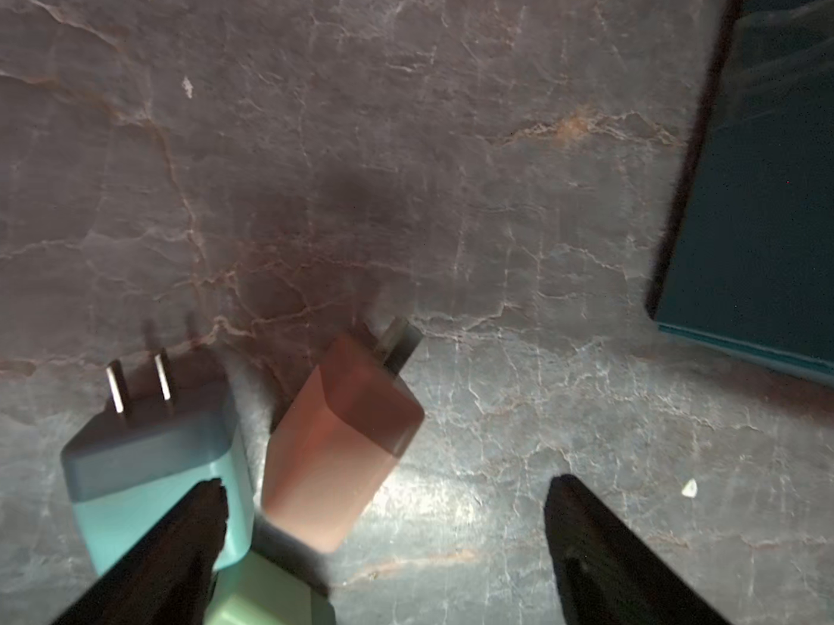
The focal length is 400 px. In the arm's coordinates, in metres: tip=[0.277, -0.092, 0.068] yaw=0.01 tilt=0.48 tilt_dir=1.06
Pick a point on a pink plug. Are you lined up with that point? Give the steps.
Pink plug: at (341, 441)
Going straight down, the gripper lands at: (373, 465)
Gap right in the image ≈ -0.009 m
Gap up in the image ≈ 0.007 m
Image right, in the arm's axes = (cos(yaw), sin(yaw)) = (cos(0.01), sin(0.01)) = (1.000, 0.010)
Image up, in the arm's axes = (-sin(yaw), cos(yaw)) = (-0.010, 1.000)
Move = gap right × image right + gap up × image up = -0.009 × (1.000, 0.010) + 0.007 × (-0.010, 1.000) = (-0.009, 0.007) m
New position = tip + move = (0.277, -0.092) + (-0.009, 0.007) = (0.268, -0.085) m
Length of the move = √((-0.009)² + 0.007²) = 0.011 m
Lined up (within 0.02 m)? 0.011 < 0.02, so yes
